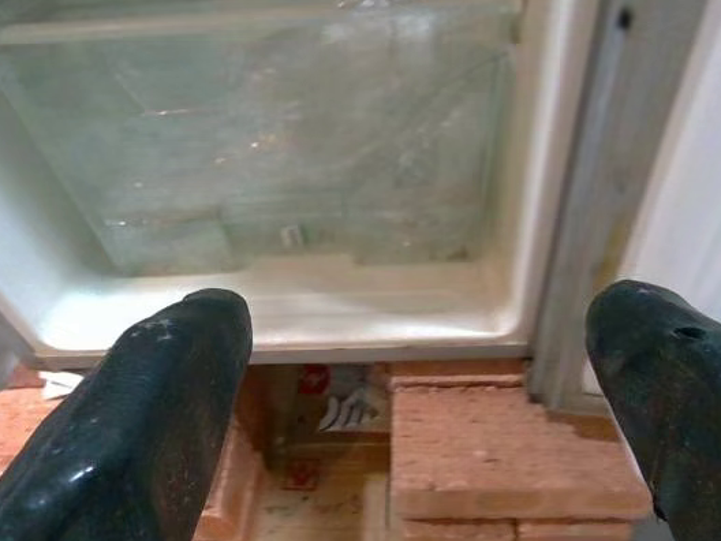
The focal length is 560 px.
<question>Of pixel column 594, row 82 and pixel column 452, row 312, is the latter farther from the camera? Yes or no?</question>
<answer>yes</answer>
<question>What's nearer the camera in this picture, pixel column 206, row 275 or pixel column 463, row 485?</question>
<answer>pixel column 463, row 485</answer>
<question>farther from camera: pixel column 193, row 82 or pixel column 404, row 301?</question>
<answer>pixel column 404, row 301</answer>
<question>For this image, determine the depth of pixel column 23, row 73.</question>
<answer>about 392 mm</answer>
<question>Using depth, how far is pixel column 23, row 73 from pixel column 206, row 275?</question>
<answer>about 205 mm</answer>
